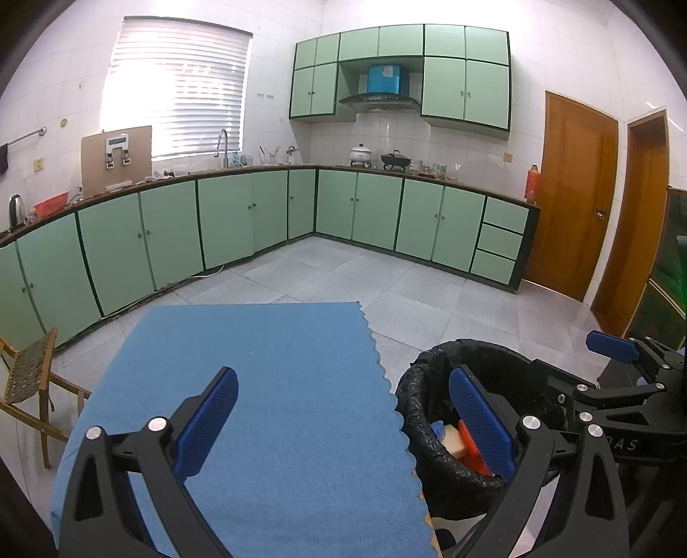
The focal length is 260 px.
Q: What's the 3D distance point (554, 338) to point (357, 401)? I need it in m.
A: about 1.71 m
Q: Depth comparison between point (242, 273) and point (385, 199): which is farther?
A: point (385, 199)
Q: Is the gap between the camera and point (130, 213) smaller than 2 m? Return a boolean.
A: true
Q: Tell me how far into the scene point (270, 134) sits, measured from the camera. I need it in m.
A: about 2.32 m
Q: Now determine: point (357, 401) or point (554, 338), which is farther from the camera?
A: point (554, 338)
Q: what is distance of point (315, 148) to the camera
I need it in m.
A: about 2.85 m
